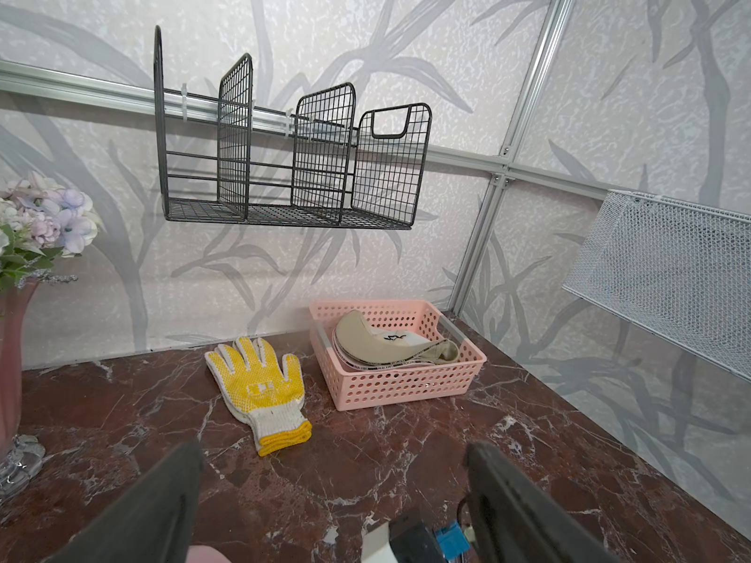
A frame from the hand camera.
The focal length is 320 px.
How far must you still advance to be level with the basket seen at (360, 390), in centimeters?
31.4 cm
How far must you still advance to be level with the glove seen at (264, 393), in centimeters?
31.4 cm
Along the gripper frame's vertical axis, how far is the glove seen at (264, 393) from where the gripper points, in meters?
Down 0.295 m
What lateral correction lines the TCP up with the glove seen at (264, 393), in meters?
Left 0.110 m
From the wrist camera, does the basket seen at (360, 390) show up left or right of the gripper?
Right
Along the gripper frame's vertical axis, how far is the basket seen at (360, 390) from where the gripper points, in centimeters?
Down 28.8 cm
